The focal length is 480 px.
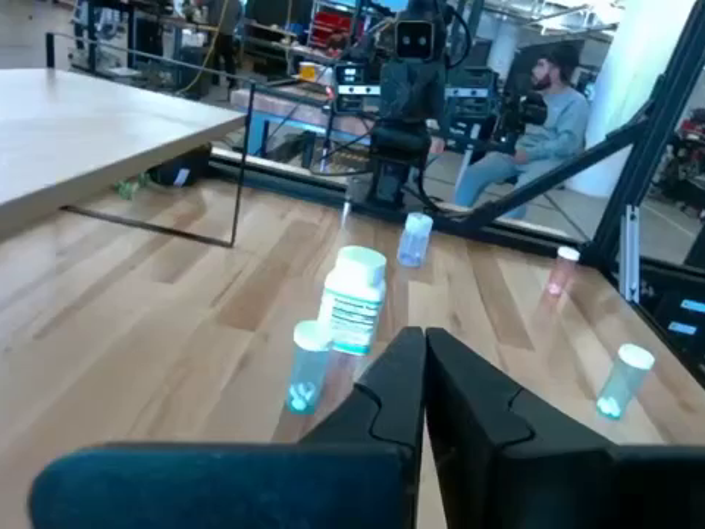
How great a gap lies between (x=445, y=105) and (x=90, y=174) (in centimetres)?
43.2

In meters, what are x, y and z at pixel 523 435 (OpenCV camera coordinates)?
(0.022, 0.022, 0.059)

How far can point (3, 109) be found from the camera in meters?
0.32

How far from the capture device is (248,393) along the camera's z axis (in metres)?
0.34

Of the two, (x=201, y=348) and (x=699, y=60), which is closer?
(x=201, y=348)

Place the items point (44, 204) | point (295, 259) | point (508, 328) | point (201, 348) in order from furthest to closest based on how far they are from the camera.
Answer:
point (295, 259) > point (508, 328) > point (201, 348) > point (44, 204)

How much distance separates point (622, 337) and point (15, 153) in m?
0.57

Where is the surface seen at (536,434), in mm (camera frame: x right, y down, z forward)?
(24, 22, 59)

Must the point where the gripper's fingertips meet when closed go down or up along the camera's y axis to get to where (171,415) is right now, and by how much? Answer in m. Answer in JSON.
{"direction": "down", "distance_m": 0.076}

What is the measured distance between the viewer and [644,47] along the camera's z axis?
3.10m

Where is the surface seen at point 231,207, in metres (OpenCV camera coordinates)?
(-0.161, -0.075, 0.649)

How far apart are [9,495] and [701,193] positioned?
962 millimetres

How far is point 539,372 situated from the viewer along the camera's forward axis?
429 mm

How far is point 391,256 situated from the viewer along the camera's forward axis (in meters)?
0.61

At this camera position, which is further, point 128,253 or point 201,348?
point 128,253

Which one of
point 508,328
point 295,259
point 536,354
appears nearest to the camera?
point 536,354

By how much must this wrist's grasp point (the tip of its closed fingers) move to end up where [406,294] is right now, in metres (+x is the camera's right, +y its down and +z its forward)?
(0.041, 0.013, 0.411)

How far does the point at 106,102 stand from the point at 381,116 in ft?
1.20

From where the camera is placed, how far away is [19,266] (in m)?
0.42

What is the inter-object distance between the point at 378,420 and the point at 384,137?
652 millimetres

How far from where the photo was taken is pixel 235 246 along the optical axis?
0.55 metres

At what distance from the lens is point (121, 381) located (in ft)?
1.08

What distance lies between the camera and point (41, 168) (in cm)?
24.1

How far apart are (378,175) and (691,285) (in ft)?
1.74

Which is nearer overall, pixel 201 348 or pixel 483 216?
pixel 201 348

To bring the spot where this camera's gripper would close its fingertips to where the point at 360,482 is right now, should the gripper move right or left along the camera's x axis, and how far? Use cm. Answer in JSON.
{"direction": "left", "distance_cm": 1.8}

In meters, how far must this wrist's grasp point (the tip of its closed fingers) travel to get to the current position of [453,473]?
0.03
